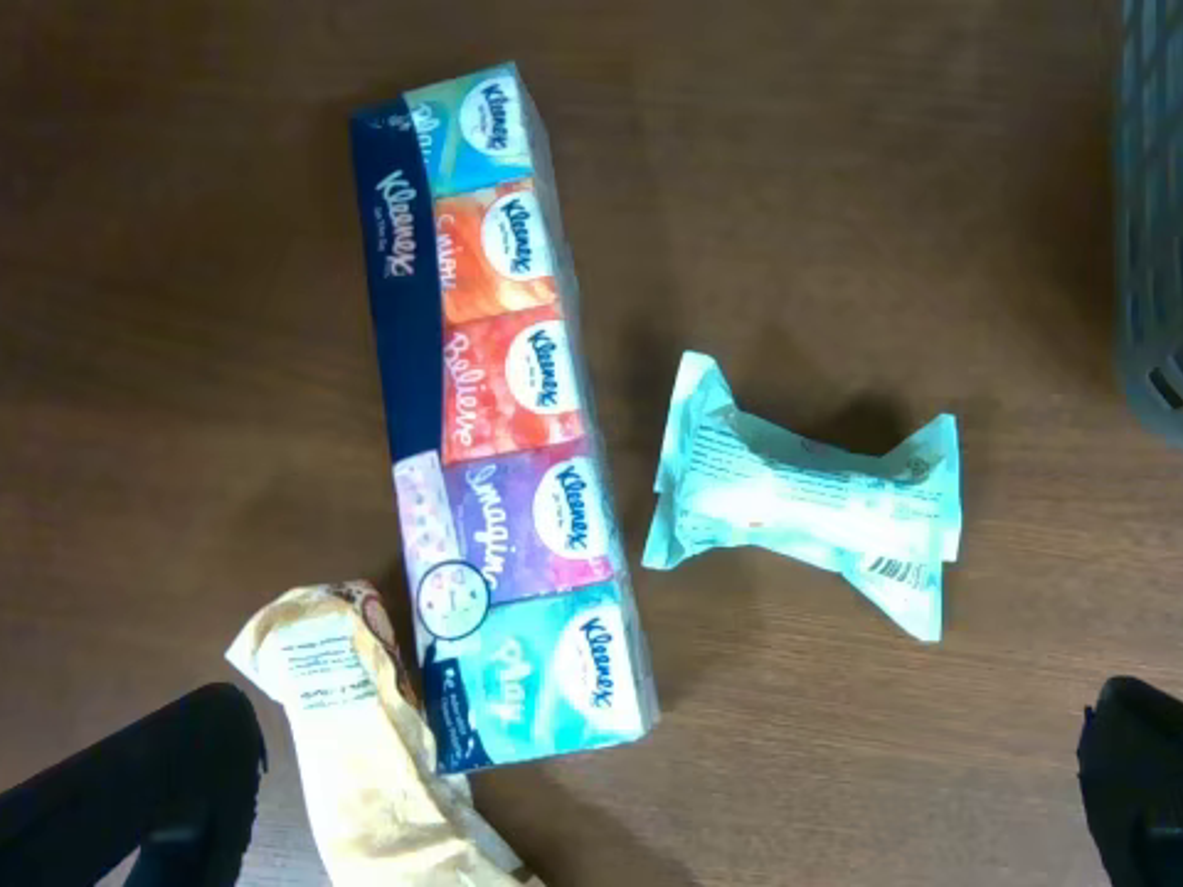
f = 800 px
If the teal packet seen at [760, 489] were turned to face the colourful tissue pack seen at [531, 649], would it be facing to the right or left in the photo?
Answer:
Left
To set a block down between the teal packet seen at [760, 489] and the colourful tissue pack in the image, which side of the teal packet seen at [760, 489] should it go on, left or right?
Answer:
Left
